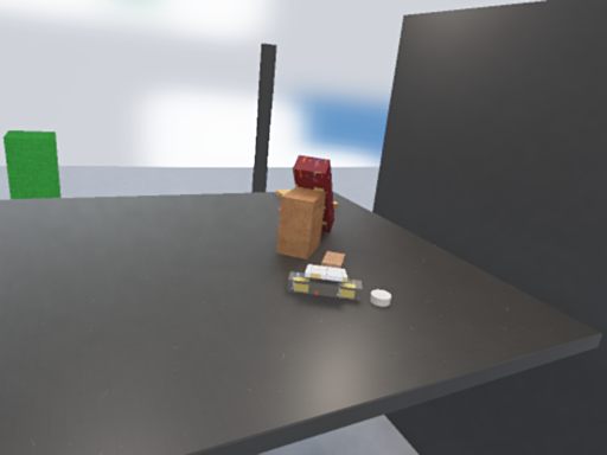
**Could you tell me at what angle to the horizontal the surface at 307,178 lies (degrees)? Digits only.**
54

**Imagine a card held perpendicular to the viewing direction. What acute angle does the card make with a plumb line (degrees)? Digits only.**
19

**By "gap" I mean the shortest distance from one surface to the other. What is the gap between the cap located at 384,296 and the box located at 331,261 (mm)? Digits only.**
119

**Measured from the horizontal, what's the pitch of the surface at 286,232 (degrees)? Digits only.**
90

